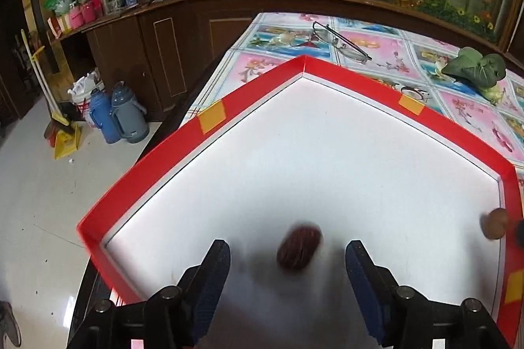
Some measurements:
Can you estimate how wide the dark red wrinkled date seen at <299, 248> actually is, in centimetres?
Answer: Looks like 1.9 cm.
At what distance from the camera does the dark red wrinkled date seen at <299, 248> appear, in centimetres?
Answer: Maybe 13.0 cm.
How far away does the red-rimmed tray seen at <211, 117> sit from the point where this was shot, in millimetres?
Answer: It's about 162 mm away.
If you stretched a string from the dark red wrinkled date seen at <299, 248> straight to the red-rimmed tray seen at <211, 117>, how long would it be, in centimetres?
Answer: Estimated: 10.6 cm.
